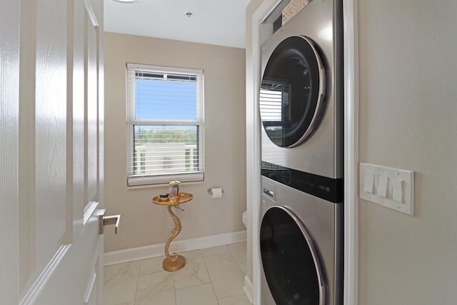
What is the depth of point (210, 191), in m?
2.520
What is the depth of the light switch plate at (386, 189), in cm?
64.6
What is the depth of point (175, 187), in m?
2.191
